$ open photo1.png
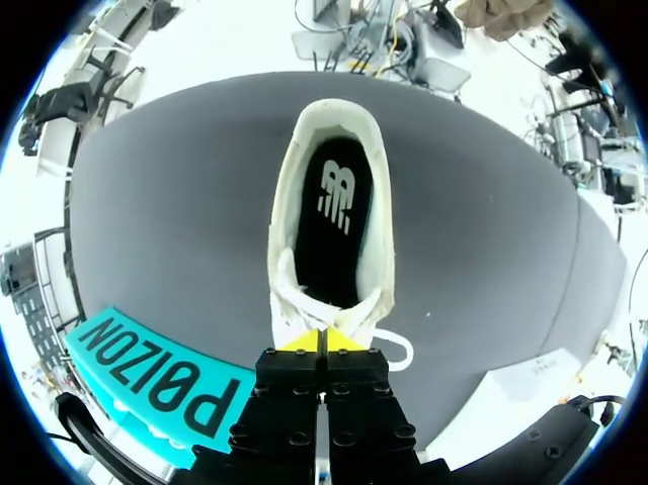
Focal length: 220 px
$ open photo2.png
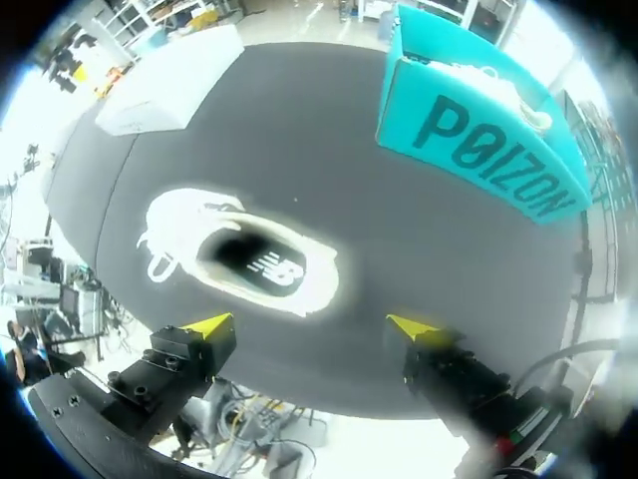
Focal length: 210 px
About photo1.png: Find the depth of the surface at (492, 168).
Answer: The camera is 195 millimetres from the surface at (492, 168).
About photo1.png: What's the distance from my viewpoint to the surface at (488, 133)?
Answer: Roughly 186 millimetres.
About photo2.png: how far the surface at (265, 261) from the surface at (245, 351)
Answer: The distance is about 134 millimetres.
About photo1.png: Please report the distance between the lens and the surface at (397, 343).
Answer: That's 242 millimetres.
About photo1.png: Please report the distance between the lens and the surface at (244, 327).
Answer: About 247 millimetres from the camera.
